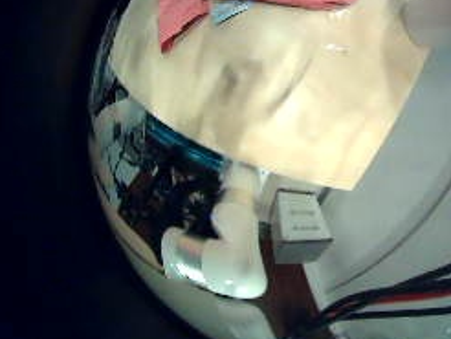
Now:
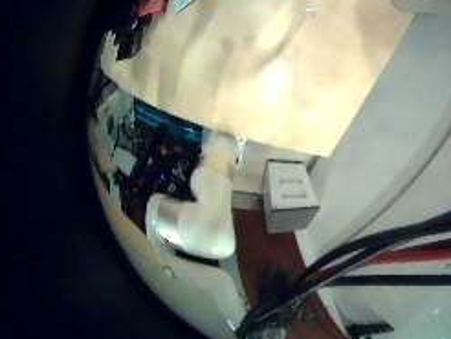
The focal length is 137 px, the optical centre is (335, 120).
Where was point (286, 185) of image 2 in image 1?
[298, 217]
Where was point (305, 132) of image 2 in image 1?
[329, 166]
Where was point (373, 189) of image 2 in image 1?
[389, 221]
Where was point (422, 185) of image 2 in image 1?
[441, 214]
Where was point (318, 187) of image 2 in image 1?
[330, 219]
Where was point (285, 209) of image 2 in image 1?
[296, 241]
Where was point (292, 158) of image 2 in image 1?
[304, 189]
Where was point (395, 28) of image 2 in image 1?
[414, 63]
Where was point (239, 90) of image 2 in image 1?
[267, 122]
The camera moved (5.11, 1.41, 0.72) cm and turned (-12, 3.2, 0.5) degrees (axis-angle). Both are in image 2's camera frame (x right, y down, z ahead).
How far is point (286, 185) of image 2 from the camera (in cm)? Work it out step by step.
In image 1: (298, 217)
Lens distortion: too large to triangulate
Depth by eye ≈ 104.7 cm
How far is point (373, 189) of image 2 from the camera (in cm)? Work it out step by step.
In image 1: (389, 221)
Lens distortion: too large to triangulate
Depth by eye ≈ 79.1 cm
